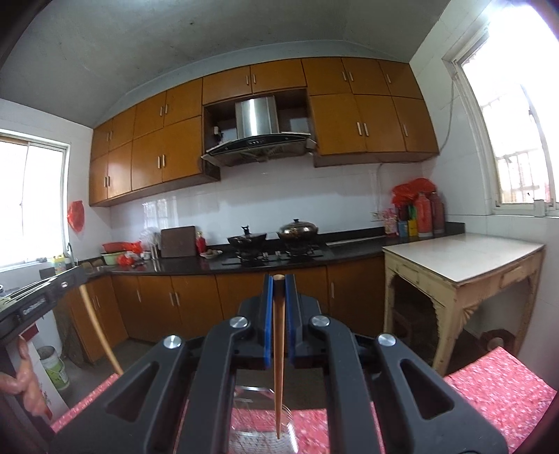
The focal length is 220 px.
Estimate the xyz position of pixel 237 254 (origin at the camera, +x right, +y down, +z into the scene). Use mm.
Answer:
(-339, 216, 1748)

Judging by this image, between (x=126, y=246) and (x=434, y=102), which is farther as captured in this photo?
(x=126, y=246)

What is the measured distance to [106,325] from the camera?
4.240 ft

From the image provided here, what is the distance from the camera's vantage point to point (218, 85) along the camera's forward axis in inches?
59.70

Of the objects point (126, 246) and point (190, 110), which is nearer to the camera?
point (190, 110)

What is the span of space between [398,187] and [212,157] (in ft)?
5.373

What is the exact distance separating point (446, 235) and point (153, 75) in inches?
122.35

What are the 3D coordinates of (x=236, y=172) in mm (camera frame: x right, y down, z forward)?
(-389, -512, 1920)

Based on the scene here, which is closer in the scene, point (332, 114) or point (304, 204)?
point (332, 114)

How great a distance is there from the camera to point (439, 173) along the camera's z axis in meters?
1.466

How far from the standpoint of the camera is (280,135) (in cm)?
142.0

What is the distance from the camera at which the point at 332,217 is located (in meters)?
1.861

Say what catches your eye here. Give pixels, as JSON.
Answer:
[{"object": "dark counter", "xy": [349, 250]}, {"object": "holder", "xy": [259, 419]}]

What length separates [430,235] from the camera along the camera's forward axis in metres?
1.418

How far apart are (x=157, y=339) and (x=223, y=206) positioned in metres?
1.394

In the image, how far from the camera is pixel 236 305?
1.396 metres

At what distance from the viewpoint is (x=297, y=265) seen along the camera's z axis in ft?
4.402

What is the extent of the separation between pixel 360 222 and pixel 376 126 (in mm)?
850
